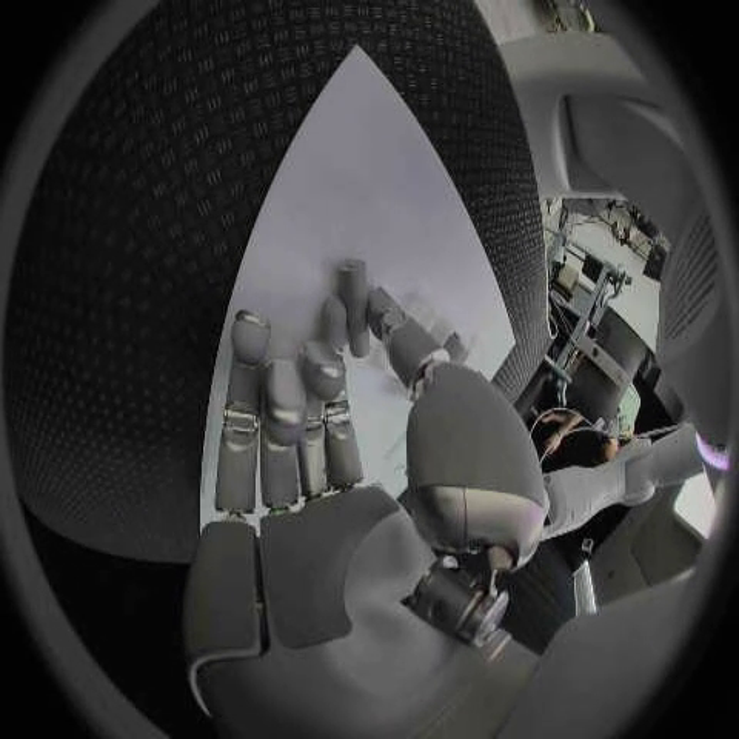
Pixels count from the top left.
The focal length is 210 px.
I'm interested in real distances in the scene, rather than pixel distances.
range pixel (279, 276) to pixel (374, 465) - 23cm.
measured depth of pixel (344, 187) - 9cm.
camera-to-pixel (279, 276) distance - 10cm.
